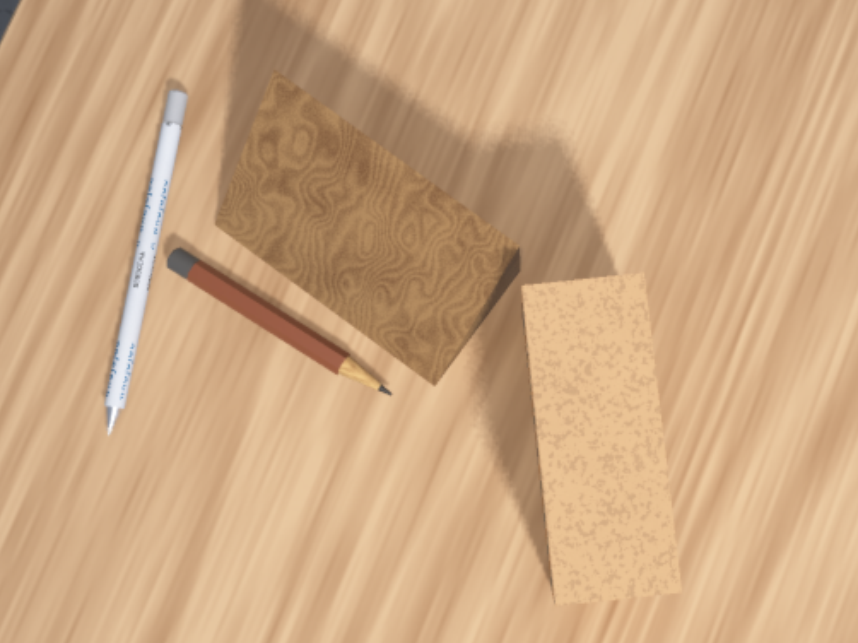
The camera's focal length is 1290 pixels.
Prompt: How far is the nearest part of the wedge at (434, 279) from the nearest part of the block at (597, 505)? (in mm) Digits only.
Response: 11

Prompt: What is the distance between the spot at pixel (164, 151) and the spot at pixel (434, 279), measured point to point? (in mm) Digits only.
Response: 133

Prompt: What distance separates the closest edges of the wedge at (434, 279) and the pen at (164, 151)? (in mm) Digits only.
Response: 21

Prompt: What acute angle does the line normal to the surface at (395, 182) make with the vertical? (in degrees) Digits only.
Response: 44

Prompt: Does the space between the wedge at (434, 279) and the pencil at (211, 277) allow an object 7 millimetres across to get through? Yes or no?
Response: yes

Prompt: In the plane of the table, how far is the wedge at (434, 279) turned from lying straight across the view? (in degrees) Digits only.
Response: 37

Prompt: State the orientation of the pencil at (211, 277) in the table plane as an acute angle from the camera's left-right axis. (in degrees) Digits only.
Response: 33

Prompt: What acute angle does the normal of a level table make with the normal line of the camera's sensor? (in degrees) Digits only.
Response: 8

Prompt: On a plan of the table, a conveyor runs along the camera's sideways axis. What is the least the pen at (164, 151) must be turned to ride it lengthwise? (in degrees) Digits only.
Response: 80

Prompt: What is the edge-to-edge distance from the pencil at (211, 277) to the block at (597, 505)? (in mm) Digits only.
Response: 57

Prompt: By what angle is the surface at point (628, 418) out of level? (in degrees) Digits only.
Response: 0

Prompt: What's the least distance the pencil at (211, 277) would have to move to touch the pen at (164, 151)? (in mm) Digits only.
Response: 6

